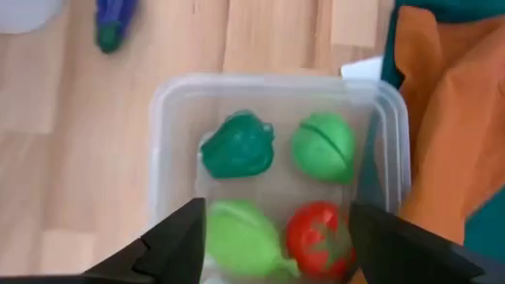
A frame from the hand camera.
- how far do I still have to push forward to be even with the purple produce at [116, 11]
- Approximately 18.0 cm
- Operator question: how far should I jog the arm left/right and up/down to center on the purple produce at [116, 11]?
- 11.3 cm to the left and 7.9 cm up
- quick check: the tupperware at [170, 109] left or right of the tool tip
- Left
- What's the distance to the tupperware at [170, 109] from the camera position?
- Approximately 21.1 cm
